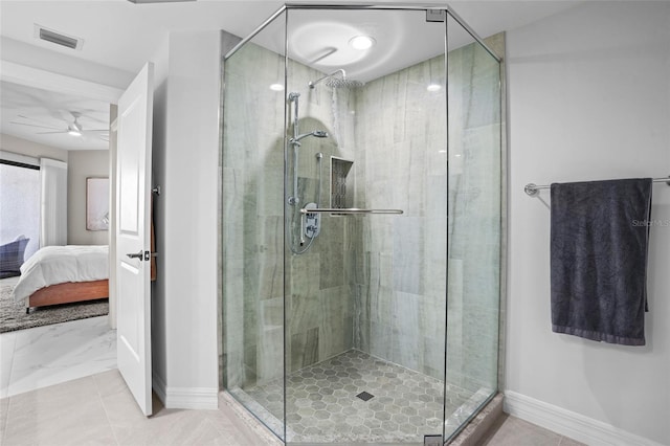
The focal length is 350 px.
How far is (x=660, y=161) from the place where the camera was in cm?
162

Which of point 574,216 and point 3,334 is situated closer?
point 574,216

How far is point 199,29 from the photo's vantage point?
2.09 meters

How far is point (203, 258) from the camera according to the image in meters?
2.12

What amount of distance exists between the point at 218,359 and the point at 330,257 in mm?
912

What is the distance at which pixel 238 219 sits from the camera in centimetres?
203

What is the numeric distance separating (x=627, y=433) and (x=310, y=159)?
2100mm

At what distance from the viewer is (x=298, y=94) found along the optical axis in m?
1.84

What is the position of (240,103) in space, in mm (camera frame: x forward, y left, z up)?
(1997, 542, 686)

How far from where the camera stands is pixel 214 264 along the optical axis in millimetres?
2111

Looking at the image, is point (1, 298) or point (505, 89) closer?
point (505, 89)

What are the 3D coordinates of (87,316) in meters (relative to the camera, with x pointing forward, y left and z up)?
(3.86, 2.74, -1.04)

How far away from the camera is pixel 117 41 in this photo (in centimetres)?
223

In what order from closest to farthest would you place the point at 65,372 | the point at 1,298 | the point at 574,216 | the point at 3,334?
the point at 574,216, the point at 65,372, the point at 3,334, the point at 1,298

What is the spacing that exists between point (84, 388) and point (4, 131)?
4915mm

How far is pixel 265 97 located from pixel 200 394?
5.79 ft

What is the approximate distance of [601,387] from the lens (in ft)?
5.84

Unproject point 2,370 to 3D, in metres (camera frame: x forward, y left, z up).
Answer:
(2.56, 2.44, -1.08)

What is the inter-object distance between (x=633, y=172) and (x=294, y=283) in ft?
5.95

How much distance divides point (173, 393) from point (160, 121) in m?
1.69

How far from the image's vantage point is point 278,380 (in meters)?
1.81

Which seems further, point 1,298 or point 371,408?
point 1,298

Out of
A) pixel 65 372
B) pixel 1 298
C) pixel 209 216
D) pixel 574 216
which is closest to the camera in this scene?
pixel 574 216
